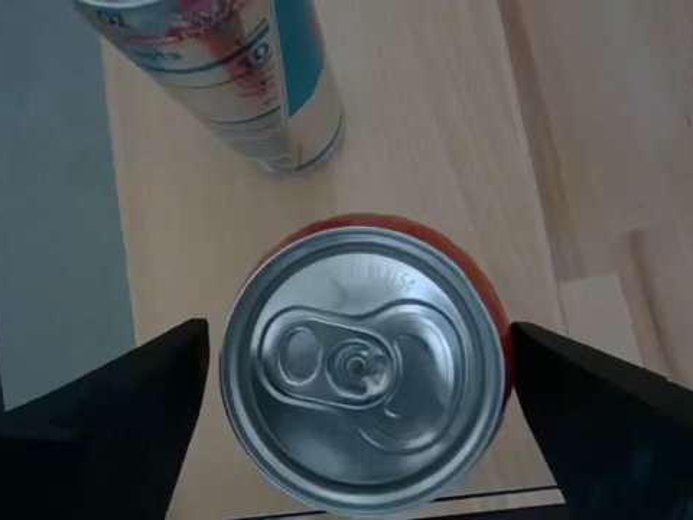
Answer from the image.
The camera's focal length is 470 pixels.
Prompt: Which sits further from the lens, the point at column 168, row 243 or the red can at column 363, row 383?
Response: The point at column 168, row 243.

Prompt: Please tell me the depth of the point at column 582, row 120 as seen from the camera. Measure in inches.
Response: About 13.7 in.

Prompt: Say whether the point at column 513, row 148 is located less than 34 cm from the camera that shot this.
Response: Yes.

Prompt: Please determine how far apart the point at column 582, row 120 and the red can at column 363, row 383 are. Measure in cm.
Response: About 33.4 cm.

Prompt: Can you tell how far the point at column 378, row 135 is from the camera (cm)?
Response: About 21.5 cm.

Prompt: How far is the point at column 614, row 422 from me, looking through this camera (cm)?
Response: About 7.5 cm.

